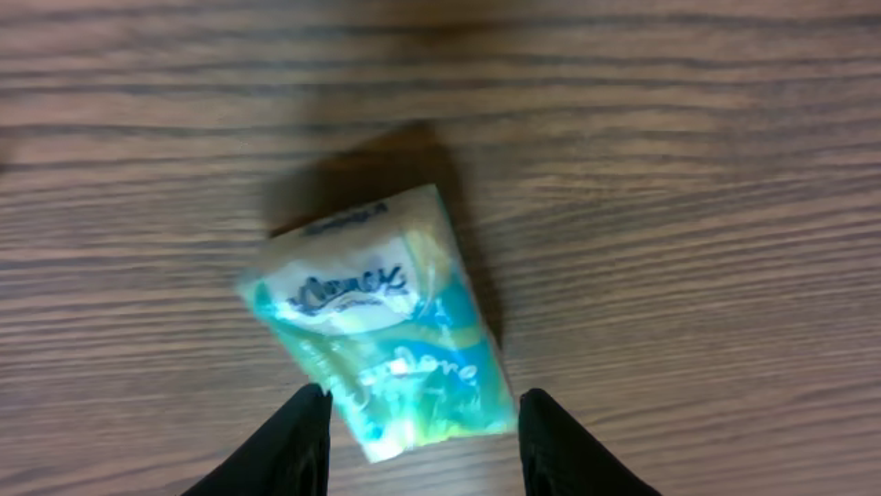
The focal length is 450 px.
Moving straight along its axis, the tool tip reaches the level of the small teal-and-white plastic packet after two centimetres.
Horizontally, the small teal-and-white plastic packet is offset from the gripper to the left.
